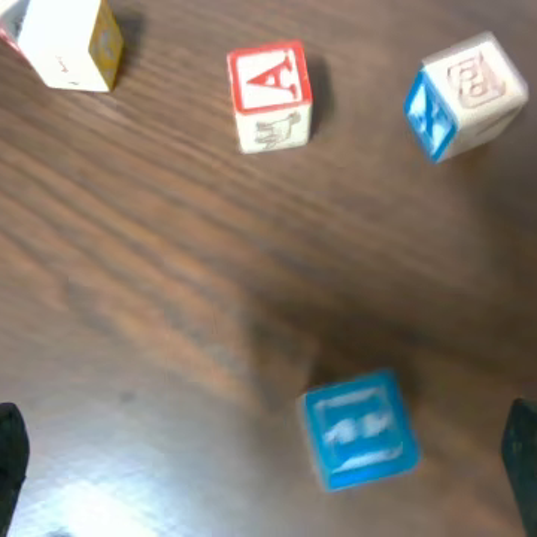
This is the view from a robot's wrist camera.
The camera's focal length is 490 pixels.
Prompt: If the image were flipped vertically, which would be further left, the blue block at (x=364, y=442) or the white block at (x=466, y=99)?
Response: the blue block

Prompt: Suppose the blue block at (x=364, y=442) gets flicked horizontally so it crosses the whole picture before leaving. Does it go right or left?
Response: left

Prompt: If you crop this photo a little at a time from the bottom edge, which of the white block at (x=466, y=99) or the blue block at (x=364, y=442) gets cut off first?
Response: the blue block

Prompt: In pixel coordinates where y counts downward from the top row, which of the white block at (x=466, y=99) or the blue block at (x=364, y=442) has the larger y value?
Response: the blue block

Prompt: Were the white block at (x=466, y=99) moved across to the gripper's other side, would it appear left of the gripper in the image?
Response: yes

